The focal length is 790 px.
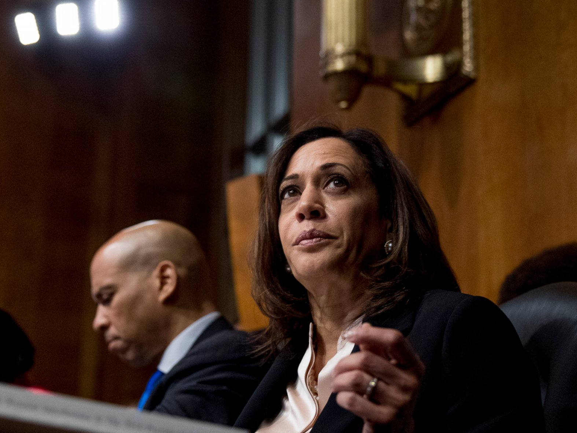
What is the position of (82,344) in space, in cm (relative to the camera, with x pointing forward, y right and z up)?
(584, -149, -93)

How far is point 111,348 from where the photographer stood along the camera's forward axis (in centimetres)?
280

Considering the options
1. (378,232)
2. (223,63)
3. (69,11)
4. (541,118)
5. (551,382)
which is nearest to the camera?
(551,382)

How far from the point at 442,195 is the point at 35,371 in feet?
12.2

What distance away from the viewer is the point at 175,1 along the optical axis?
665 centimetres

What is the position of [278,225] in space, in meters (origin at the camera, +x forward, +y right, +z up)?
(1.71, -0.02, -0.02)

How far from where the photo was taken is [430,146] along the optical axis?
121 inches

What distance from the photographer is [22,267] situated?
5.73 m

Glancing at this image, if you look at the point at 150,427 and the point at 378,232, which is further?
the point at 378,232

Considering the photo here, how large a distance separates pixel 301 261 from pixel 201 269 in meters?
1.36

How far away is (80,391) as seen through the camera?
5.78 metres

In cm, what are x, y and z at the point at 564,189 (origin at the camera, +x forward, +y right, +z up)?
(230, 82, 8)

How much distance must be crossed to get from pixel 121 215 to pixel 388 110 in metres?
3.11

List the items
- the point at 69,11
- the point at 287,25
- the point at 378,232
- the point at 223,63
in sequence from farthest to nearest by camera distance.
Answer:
the point at 223,63, the point at 287,25, the point at 69,11, the point at 378,232

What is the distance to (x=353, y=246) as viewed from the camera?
1.52m

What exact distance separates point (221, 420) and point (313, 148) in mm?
770

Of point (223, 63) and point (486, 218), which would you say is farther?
point (223, 63)

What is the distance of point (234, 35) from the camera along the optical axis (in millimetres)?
6459

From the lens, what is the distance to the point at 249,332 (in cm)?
232

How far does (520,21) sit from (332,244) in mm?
1446

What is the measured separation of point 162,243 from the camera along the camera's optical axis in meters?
2.81

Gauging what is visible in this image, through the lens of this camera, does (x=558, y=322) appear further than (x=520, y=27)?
No

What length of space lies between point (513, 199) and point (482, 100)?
412 millimetres
